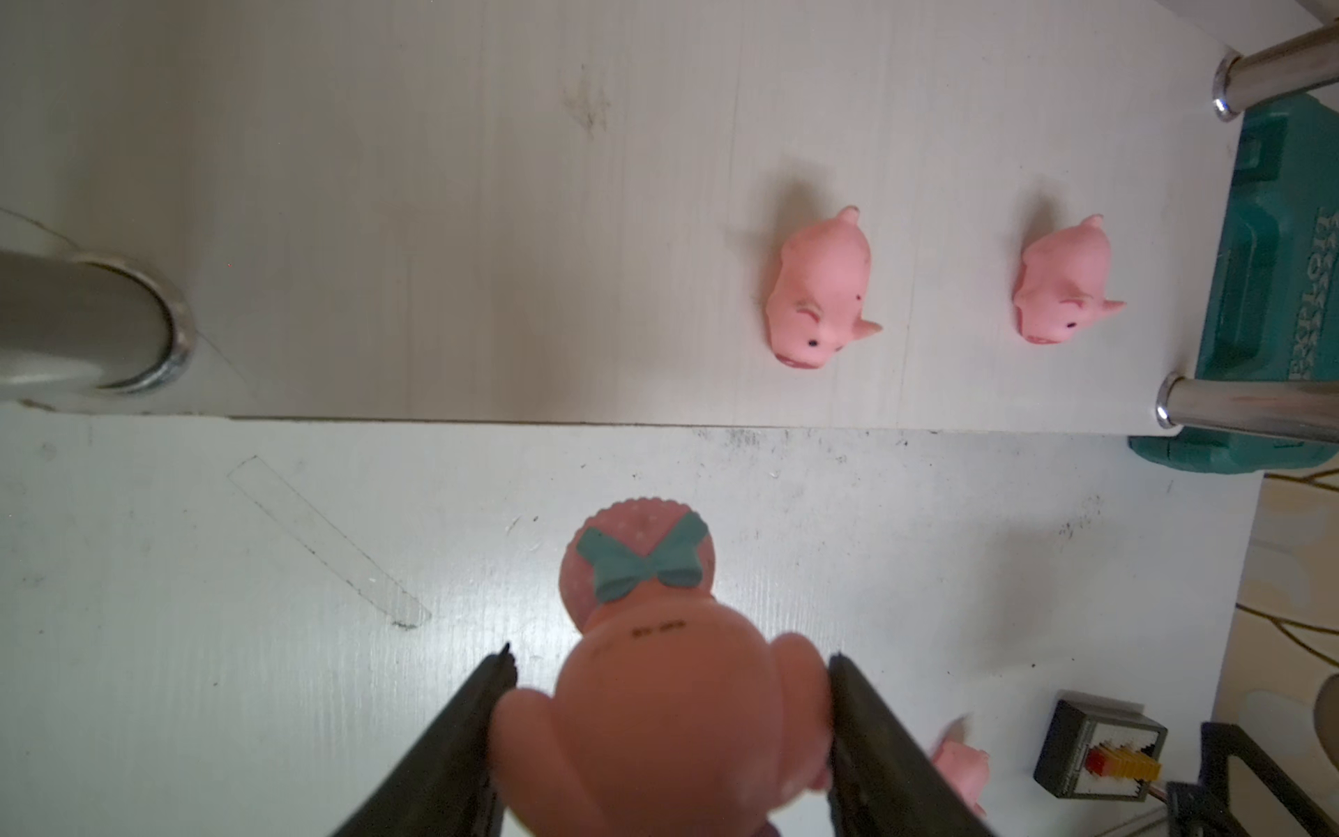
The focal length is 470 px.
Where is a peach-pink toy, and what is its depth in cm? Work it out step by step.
Pixel: (1062, 300)
Edge pixels: (1049, 234), (1076, 330)
Apparent size = √((1076 − 1049)² + (330 − 234)²) = 100 px
Physical size ≈ 4.0 cm
Distance = focal length × physical size ÷ apparent size = 470 × 4.0 ÷ 100 = 18.8 cm
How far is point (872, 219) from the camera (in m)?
0.181
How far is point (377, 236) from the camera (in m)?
0.124
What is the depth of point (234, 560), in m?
0.175
